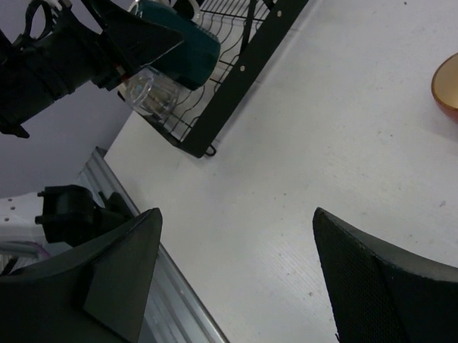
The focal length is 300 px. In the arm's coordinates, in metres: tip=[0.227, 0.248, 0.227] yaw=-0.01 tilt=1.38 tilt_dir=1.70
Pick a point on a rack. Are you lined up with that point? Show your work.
Rack: pixel (250, 18)
Where the gripper would land, going straight down: (360, 264)
Offset right in the picture ~ -0.064 m
Offset up in the picture ~ 0.327 m
Picture right, in the arm's axes = (cos(yaw), sin(yaw)) = (cos(-0.01), sin(-0.01)) = (1.000, -0.010)
Picture up, in the arm's axes = (-sin(yaw), cos(yaw)) = (0.010, 1.000)
Move = offset right * picture right + offset up * picture up = -0.064 * (1.000, -0.010) + 0.327 * (0.010, 1.000) = (-0.061, 0.328) m
New position = tip + move = (0.227, 0.248) + (-0.061, 0.328) = (0.166, 0.576) m
Distance to move = sqrt((-0.061)**2 + 0.328**2) = 0.334 m
Lined up (within 0.02 m)? 0.334 >= 0.02, so no
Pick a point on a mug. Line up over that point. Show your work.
Mug: pixel (453, 79)
Where the gripper would land, going straight down: (360, 264)
Offset right in the picture ~ 0.124 m
Offset up in the picture ~ 0.149 m
Picture right, in the arm's axes = (cos(yaw), sin(yaw)) = (cos(-0.01), sin(-0.01)) = (1.000, -0.010)
Picture up, in the arm's axes = (-sin(yaw), cos(yaw)) = (0.010, 1.000)
Move = offset right * picture right + offset up * picture up = 0.124 * (1.000, -0.010) + 0.149 * (0.010, 1.000) = (0.125, 0.148) m
New position = tip + move = (0.227, 0.248) + (0.125, 0.148) = (0.352, 0.396) m
Distance to move = sqrt(0.125**2 + 0.148**2) = 0.194 m
Lined up before the move (within 0.02 m)? 0.194 >= 0.02, so no
